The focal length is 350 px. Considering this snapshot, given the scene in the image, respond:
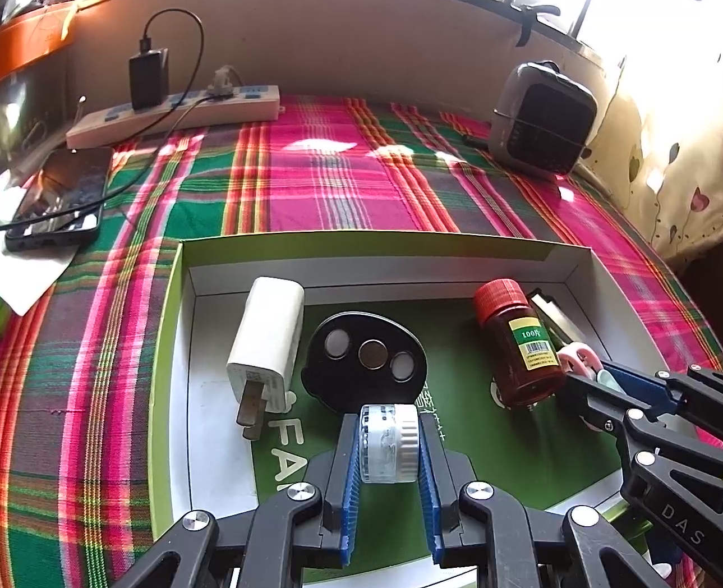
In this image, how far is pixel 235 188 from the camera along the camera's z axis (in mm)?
229

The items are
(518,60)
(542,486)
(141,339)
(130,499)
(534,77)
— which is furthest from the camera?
(518,60)

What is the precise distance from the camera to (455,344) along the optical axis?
16.5 centimetres

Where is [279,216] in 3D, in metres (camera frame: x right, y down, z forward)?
(-0.053, -0.050, 0.213)

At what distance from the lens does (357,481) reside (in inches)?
3.44

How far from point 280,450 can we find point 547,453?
118 mm

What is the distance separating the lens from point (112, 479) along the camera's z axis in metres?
0.09

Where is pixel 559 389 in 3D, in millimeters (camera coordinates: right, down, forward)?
(96, 45, 144)

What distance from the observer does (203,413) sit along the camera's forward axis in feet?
0.39

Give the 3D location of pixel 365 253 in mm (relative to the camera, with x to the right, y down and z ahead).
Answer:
(2, -19, 164)

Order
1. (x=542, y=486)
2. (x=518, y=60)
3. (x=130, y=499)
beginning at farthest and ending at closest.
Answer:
(x=518, y=60)
(x=542, y=486)
(x=130, y=499)

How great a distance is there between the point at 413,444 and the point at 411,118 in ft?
1.42

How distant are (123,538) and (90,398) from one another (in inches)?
2.48

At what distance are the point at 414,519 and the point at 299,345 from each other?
0.09m

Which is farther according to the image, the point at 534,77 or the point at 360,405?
the point at 534,77

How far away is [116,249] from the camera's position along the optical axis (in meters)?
0.17

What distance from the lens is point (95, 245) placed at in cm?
17.3

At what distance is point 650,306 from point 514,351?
0.23 metres

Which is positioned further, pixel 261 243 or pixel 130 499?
pixel 261 243

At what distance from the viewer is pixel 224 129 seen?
0.31 meters

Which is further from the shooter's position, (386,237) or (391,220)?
(391,220)

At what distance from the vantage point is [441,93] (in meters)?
0.47
